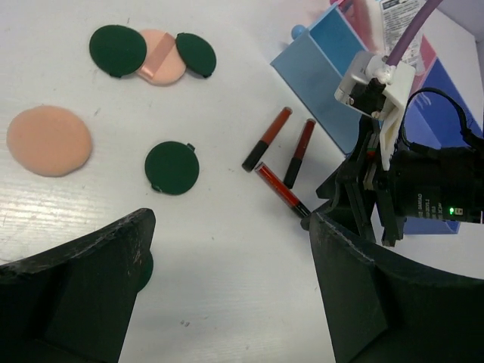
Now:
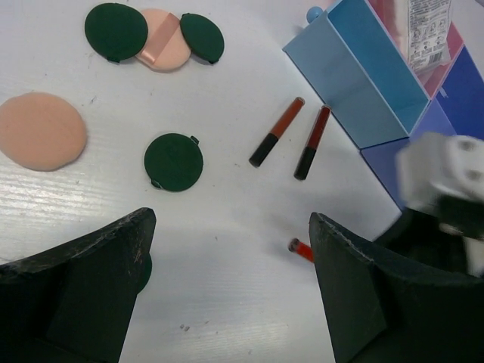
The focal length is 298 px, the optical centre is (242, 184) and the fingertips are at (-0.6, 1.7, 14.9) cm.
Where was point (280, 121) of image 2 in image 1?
[270, 129]
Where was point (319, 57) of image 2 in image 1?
[304, 70]
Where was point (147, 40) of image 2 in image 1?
[145, 57]
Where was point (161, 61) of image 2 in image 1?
[159, 76]
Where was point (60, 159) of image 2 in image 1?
[68, 166]
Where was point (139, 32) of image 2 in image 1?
[138, 50]
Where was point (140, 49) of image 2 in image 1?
[139, 65]
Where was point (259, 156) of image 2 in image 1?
[251, 161]
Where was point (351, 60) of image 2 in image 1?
[333, 72]
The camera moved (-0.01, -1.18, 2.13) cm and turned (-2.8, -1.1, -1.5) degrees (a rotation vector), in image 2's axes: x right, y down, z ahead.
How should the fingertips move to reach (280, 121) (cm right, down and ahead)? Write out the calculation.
Match in image 1: (270, 129)
Lens distortion: small
Corrected for the turn = (270, 129) rotated by (2.8, 1.1, 1.5) degrees = (278, 115)
Shift in y = 115 - 121 = -6 px, too small to triangulate
Depth by eye ≈ 32.9 cm
Right of the camera = (x - centre x) × depth / focal length = (280 - 242) × 32.9 / 298 = 4.2 cm
Down from the camera = (y - centre y) × depth / focal length = (121 - 184) × 32.9 / 298 = -7.0 cm
Offset = (right, down, depth) - fingertips = (4.2, -7.0, 32.9) - (-0.6, 1.7, 14.9) = (4.8, -8.7, 18.0) cm
Between the fingers? no
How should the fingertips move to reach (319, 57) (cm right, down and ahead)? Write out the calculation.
Match in image 1: (304, 70)
Lens distortion: small
Corrected for the turn = (304, 70) rotated by (2.8, 1.1, 1.5) degrees = (315, 54)
Shift in x = 315 - 319 = -4 px, too small to triangulate
Depth by eye ≈ 33.2 cm
Right of the camera ≈ 8.7 cm
Down from the camera ≈ -14.3 cm
Offset = (right, down, depth) - fingertips = (8.7, -14.3, 33.2) - (-0.6, 1.7, 14.9) = (9.3, -16.0, 18.3) cm
Between the fingers? no
